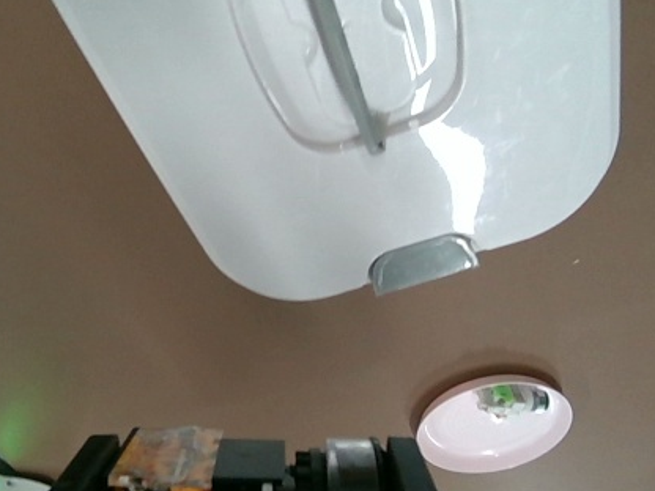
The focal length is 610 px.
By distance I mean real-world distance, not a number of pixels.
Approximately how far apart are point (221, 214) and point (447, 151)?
12.7cm

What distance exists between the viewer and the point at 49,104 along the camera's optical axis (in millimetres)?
442

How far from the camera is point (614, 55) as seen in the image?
301 mm

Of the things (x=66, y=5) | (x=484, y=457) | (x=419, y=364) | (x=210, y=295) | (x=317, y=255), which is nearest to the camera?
(x=66, y=5)

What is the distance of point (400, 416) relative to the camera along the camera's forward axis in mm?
733

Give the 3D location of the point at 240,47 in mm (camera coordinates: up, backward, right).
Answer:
(91, -279, -40)

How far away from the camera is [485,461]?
789 mm

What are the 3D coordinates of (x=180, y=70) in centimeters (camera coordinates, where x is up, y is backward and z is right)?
(8.2, -28.3, -6.9)

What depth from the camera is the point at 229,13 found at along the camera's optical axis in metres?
0.269

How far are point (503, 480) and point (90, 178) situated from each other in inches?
26.87

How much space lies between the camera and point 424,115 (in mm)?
312

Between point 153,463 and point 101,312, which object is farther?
point 101,312

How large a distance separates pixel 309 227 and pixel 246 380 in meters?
0.364

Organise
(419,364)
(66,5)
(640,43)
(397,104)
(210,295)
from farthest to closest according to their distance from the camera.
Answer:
(419,364), (210,295), (640,43), (397,104), (66,5)

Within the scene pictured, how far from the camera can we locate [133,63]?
279mm

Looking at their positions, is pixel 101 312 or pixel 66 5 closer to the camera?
pixel 66 5

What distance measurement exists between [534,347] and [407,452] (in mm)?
565

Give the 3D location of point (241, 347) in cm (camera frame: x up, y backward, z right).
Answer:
(-10.6, -63.1, -9.0)

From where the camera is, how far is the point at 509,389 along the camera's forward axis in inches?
27.04

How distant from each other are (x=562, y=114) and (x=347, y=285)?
0.507 feet

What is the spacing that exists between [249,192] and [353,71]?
0.284ft

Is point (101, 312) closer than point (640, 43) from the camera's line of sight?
No

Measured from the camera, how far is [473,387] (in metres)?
0.685
